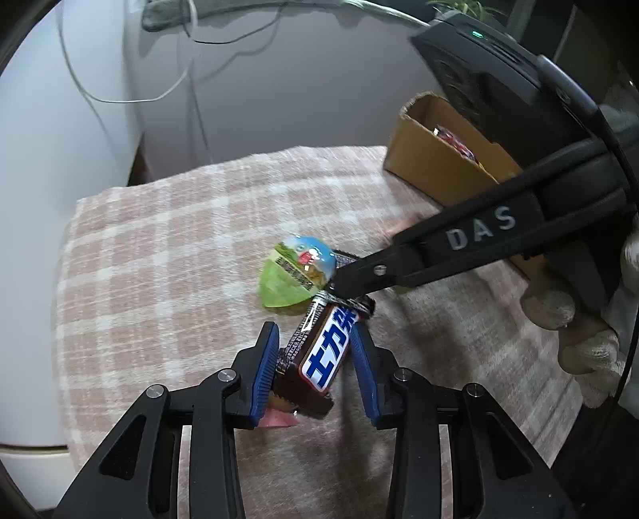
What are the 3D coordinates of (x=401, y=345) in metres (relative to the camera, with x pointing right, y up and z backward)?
(0.056, -0.052, -0.146)

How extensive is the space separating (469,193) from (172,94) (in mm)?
599

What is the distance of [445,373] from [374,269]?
9.8cm

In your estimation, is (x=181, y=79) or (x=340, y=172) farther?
(x=181, y=79)

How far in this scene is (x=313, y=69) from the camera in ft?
1.505

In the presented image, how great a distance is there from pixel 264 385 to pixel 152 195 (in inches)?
7.03

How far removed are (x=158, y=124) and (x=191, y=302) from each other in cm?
55.6

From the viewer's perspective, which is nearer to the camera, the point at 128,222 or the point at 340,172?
the point at 128,222

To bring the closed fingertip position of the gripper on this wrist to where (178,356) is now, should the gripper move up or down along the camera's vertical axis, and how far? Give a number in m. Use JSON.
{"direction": "down", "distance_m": 0.019}

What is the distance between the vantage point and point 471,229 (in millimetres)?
55

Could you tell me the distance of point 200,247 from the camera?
0.511ft

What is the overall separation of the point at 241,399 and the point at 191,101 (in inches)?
24.11

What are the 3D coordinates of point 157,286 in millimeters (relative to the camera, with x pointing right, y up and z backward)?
(-103, -14, -137)

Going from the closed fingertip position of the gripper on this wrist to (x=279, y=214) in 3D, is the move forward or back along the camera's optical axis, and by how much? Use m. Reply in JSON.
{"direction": "forward", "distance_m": 0.050}

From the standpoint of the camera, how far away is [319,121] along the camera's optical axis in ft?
1.987

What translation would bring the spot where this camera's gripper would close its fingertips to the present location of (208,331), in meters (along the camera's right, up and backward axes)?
(-0.062, -0.004, -0.001)

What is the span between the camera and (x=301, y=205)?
0.187 meters

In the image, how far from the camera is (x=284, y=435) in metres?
0.109

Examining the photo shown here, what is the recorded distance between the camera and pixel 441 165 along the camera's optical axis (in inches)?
7.22

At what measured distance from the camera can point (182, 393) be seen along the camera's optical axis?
6.9 centimetres

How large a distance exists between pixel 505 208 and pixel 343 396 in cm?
12.3

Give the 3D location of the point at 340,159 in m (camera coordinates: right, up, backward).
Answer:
(0.025, 0.106, -0.228)

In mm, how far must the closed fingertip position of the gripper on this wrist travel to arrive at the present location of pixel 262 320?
32

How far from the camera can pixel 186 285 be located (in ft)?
0.464

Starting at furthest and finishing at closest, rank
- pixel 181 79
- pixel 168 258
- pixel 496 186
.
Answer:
pixel 181 79 → pixel 168 258 → pixel 496 186

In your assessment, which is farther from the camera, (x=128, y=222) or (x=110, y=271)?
(x=128, y=222)

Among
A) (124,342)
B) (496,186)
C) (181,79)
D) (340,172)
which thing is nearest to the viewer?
(496,186)
